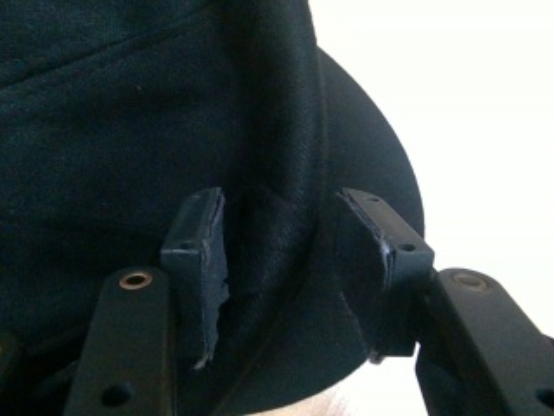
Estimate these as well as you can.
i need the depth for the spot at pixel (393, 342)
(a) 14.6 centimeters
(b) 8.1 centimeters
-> b
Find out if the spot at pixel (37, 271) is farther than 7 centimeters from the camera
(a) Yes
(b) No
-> a
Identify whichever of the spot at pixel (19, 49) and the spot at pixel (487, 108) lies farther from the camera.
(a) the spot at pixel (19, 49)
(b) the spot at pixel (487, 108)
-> b
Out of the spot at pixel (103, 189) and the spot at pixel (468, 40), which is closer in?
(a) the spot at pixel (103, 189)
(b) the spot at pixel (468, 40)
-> a
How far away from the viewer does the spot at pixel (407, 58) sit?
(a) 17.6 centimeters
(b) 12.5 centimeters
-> a
